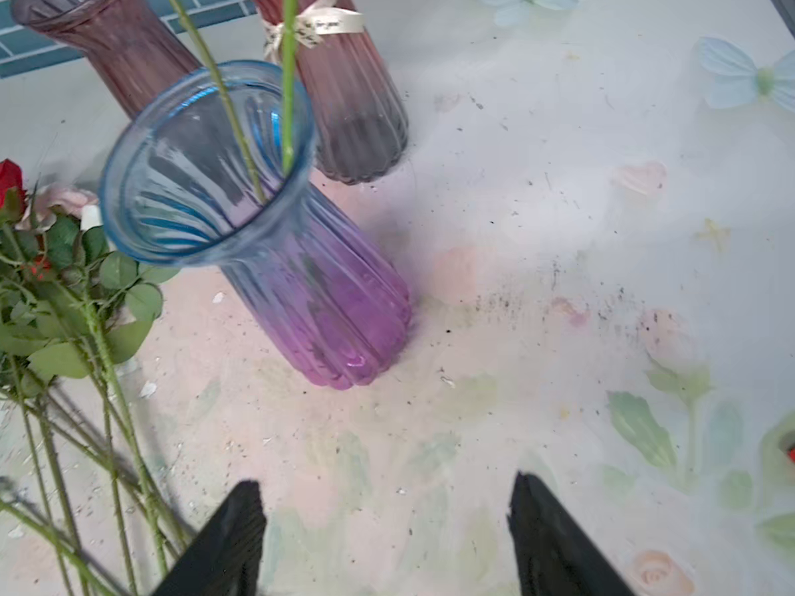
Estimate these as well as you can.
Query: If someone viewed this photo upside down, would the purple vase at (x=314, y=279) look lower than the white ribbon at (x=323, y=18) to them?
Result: no
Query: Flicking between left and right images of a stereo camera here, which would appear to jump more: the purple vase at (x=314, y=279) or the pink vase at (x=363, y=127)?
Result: the purple vase
